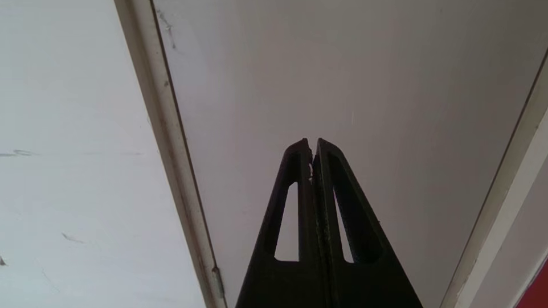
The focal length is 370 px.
- which nearer point <517, 3> or point <415, 95>: point <517, 3>
- closest to lens, point <154, 191> or point <57, 55>: point <57, 55>
- point <128, 44> depth (from camera): 0.483 m
- distance from point <517, 3> to point <415, 95>: 0.159 m
- camera depth of point <451, 69>: 0.508 m
- range to point <528, 42>: 0.481 m
